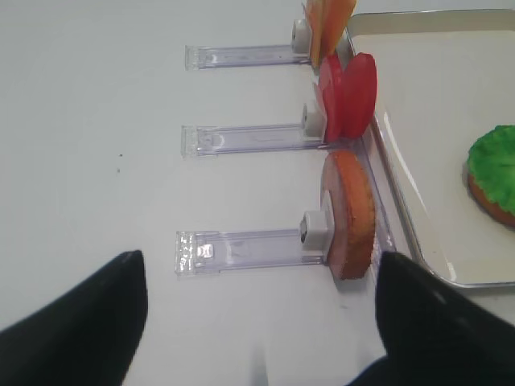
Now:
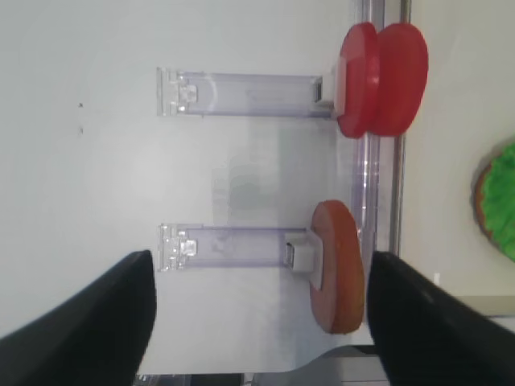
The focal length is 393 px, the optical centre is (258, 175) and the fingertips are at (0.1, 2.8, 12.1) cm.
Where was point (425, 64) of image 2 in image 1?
[374, 74]
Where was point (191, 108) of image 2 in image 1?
[207, 149]
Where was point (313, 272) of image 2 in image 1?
[326, 231]
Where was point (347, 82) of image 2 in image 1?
[323, 98]
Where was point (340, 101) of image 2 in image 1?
[321, 109]
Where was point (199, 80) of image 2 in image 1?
[213, 133]
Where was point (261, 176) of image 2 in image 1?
[265, 193]
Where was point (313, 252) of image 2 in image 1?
[324, 212]
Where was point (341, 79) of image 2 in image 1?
[319, 99]
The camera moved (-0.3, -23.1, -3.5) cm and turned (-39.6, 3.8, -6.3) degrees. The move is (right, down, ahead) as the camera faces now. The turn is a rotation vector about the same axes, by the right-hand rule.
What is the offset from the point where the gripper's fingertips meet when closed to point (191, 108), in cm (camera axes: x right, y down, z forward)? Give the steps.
Same point in image 1: (207, 149)
Lens distortion: small
Without the rotation = (207, 149) rotated by (39.6, -3.8, 6.3) degrees = (178, -210)
Parallax in y = -210 - 108 = -318 px
Pixels from centre = -210 - 175 = -385 px
Depth = (focal length · move down - pixels from centre · move ahead) / parallax = (393 · (-23.1) - (-385) · (-3.5)) / (-318) = (-9078.3 - 1347.5) / (-318) = -10425.8 / (-318) = 32.8 cm
Right of the camera = (x - centre x) · depth / focal length = (191 - 258) · 32.8 / 393 = -5.6 cm
Down from the camera = (y - centre y) · depth / focal length = (108 - 175) · 32.8 / 393 = -5.6 cm
From the fingertips = (right, down, depth) - fingertips = (-5.6, -5.6, 32.8) - (0.1, 2.8, 12.1) = (-5.7, -8.4, 20.7) cm
Between the fingers? no
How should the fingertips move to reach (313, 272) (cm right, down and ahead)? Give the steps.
Same point in image 1: (326, 231)
Lens distortion: small
Without the rotation = (326, 231) rotated by (39.6, -3.8, 6.3) degrees = (316, -57)
Parallax in y = -57 - 272 = -329 px
Pixels from centre = -57 - 175 = -232 px
Depth = (focal length · move down - pixels from centre · move ahead) / parallax = (393 · (-23.1) - (-232) · (-3.5)) / (-329) = (-9078.3 - 812) / (-329) = -9890.3 / (-329) = 30.1 cm
Right of the camera = (x - centre x) · depth / focal length = (313 - 258) · 30.1 / 393 = 4.2 cm
Down from the camera = (y - centre y) · depth / focal length = (272 - 175) · 30.1 / 393 = 7.4 cm
From the fingertips = (right, down, depth) - fingertips = (4.2, 7.4, 30.1) - (0.1, 2.8, 12.1) = (4.1, 4.6, 18.0) cm
Between the fingers? no
